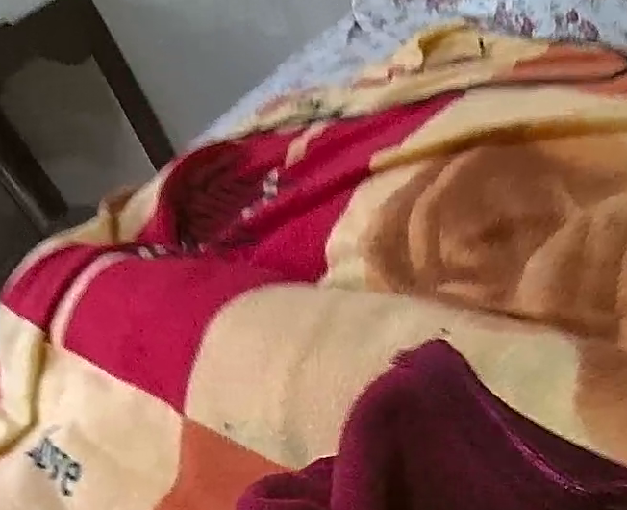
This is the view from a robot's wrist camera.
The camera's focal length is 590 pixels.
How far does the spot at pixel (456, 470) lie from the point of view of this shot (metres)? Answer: Roughly 0.119 metres
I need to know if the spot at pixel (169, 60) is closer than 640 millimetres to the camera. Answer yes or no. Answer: No
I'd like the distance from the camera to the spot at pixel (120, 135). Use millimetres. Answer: Roughly 1764 millimetres
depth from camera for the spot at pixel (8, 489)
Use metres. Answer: Roughly 0.254 metres
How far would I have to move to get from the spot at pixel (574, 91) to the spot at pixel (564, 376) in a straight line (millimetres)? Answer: Roughly 184 millimetres
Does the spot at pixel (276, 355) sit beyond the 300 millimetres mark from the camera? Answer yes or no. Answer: No
